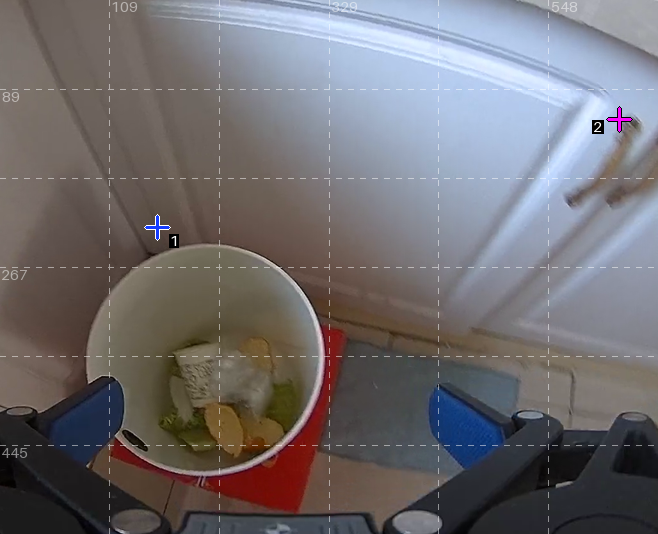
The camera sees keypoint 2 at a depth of 0.355 m.
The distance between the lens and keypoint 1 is 0.790 m.
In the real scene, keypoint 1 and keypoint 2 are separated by 0.711 m, point to point.
